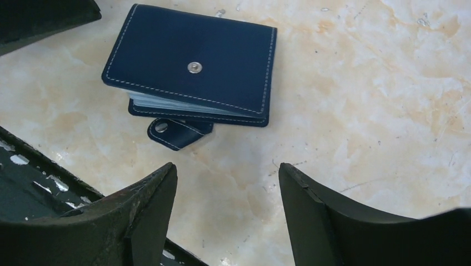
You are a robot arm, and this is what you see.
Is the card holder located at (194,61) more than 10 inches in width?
No
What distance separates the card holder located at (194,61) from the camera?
Roughly 16 centimeters
